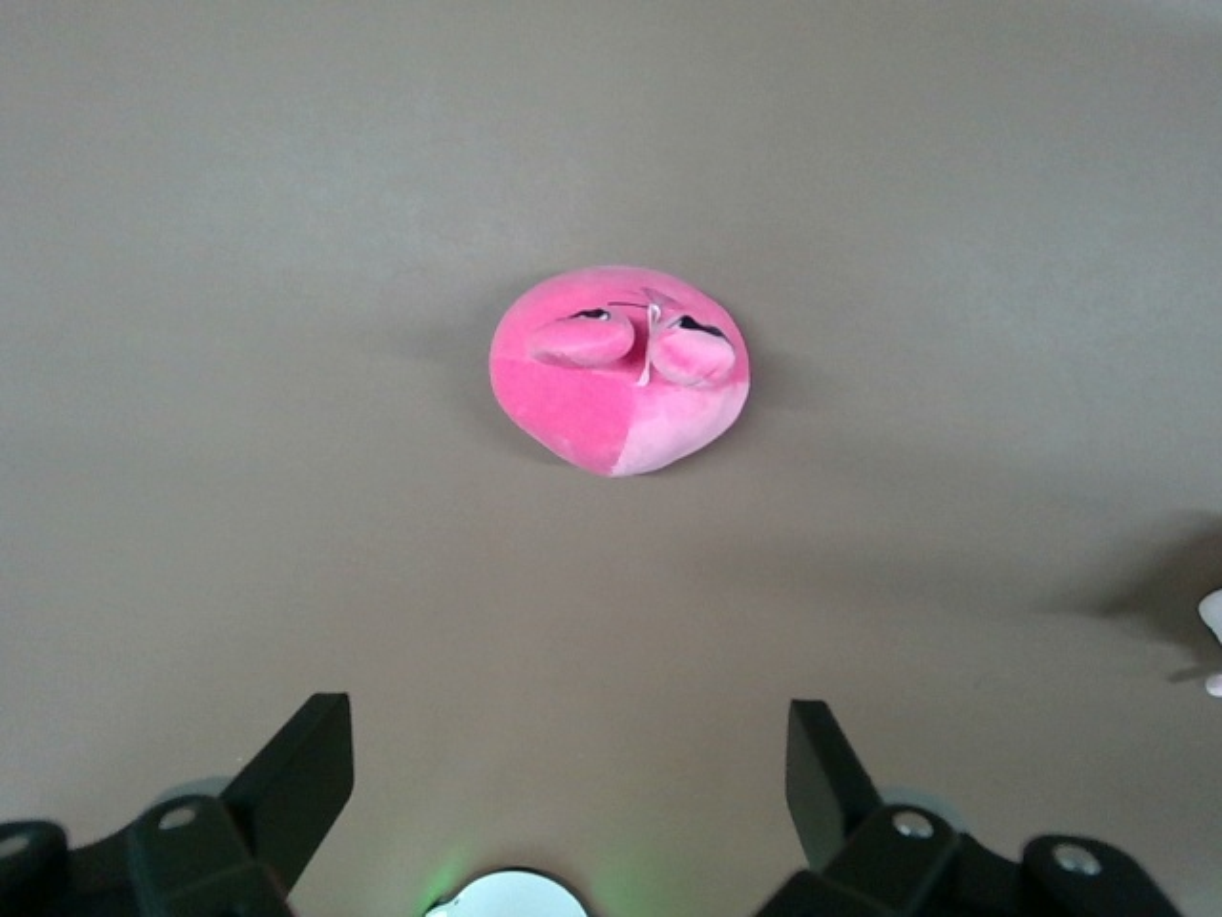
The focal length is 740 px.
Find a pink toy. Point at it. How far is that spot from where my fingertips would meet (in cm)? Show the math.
Where the fingertips would meet: pixel (569, 746), depth ≈ 16.4 cm
Pink toy: pixel (617, 363), depth ≈ 45.7 cm
Ahead = object depth - fingertip depth = 45.7 - 16.4 = 29.3 cm
Right of the fingertips ≈ 1.1 cm
Down from the fingertips ≈ -12.5 cm
Total distance = sqrt(ahead^2 + right^2 + down^2) = sqrt(29.3^2 + 1.1^2 + (-12.5)^2) = 31.9 cm
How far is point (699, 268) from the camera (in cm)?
59.6
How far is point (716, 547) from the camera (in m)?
0.634
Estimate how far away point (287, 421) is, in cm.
63.6
